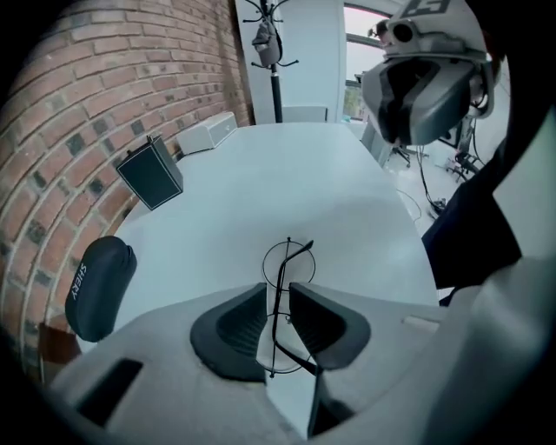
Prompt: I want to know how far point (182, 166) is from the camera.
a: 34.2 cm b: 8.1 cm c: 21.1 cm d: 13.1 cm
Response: a

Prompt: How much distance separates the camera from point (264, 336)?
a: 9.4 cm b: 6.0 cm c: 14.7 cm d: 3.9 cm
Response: a

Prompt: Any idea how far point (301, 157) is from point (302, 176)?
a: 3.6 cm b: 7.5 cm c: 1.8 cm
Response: b

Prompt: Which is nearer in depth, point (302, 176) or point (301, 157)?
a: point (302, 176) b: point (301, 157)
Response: a

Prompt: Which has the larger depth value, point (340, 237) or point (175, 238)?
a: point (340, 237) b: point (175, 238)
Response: b

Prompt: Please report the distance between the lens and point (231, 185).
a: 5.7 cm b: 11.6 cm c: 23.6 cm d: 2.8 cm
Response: c

